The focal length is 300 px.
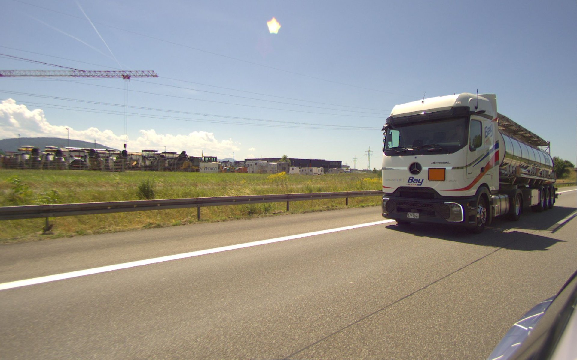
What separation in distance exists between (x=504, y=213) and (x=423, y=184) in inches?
155

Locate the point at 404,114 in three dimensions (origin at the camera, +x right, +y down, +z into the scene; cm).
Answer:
(357, -179, 893)

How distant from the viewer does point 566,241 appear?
683cm

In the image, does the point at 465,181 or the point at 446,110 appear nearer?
the point at 465,181

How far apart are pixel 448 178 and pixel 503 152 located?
3823 mm

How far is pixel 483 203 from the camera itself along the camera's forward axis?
8107mm

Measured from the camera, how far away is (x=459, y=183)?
7.53 m

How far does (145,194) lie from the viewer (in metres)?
12.5

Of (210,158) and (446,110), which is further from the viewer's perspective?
(210,158)

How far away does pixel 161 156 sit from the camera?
48958 mm

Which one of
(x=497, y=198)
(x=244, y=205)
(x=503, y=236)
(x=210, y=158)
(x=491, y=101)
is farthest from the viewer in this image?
(x=210, y=158)

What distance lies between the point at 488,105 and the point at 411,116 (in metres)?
1.97

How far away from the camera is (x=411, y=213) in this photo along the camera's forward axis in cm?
835

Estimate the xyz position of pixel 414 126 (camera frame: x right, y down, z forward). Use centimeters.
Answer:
(449, -166, 1029)

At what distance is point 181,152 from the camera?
2009 inches

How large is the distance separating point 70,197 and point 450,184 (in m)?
12.5

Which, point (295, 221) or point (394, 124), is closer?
point (394, 124)

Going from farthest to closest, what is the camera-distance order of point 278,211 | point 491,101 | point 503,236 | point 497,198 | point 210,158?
1. point 210,158
2. point 278,211
3. point 497,198
4. point 491,101
5. point 503,236

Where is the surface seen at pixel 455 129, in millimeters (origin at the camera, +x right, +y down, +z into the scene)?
(5408, -1427, 9439)

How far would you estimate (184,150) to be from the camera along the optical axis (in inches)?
2012

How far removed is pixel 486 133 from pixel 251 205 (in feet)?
29.6

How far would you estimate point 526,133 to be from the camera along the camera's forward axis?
14.1m

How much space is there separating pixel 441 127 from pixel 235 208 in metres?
8.50
